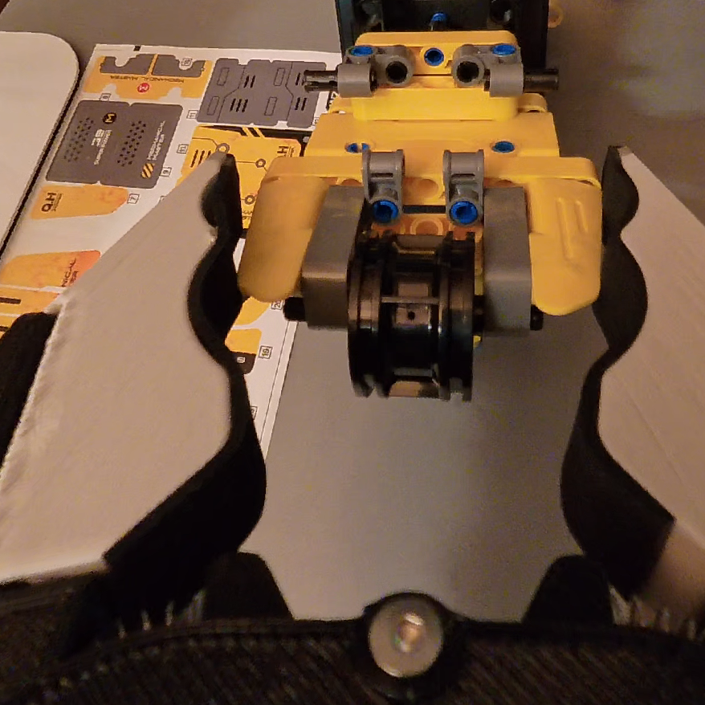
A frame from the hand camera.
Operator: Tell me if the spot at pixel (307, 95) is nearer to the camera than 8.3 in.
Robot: No.
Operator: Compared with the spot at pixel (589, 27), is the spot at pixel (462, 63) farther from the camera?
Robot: No.
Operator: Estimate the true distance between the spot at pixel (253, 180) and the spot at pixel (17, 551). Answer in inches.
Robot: 8.2
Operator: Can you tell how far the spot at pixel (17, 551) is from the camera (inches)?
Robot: 2.8
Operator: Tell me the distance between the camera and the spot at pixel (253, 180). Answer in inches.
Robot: 10.1
